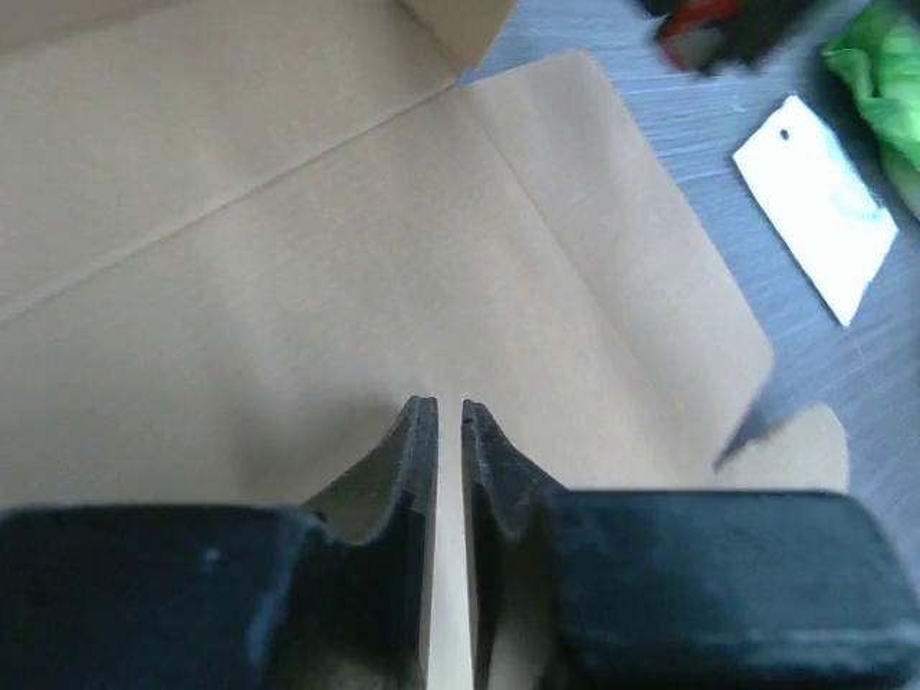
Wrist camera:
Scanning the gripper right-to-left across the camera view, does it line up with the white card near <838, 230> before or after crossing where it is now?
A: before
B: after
A
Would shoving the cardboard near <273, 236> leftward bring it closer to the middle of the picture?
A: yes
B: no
B
